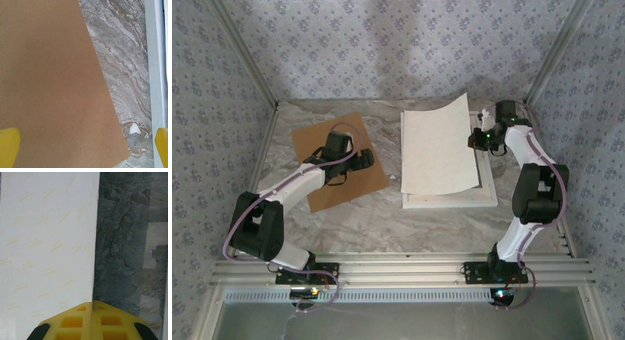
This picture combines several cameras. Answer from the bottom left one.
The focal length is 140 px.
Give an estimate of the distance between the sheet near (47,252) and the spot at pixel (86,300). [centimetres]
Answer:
Somewhere around 10.5 cm.
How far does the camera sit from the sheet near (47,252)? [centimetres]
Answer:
About 24.1 cm from the camera.
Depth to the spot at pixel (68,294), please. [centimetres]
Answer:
Maybe 21.8 cm.
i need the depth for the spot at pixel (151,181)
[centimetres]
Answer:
Estimated at 17.7 cm.
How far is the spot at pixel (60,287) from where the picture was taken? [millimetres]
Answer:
227 mm or so.
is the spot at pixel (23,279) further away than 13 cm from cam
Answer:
Yep.
